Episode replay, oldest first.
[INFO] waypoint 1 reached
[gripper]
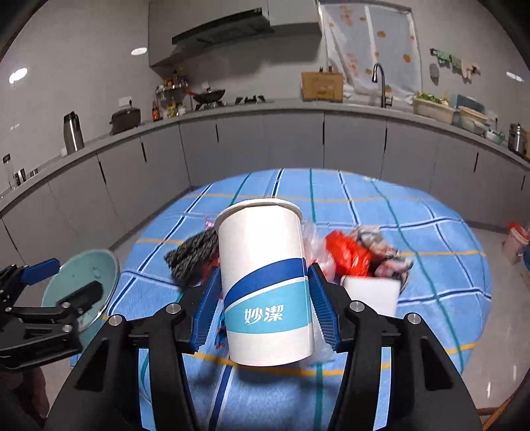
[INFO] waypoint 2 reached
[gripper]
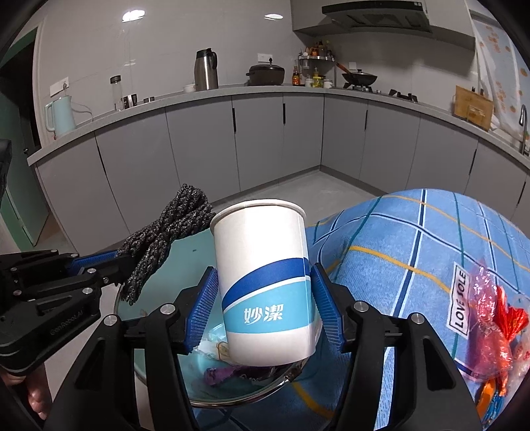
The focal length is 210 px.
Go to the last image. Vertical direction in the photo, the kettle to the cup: down.
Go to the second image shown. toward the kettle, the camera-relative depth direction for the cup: farther
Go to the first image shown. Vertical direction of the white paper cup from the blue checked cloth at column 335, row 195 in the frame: down
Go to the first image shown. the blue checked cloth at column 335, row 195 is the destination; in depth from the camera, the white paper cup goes farther
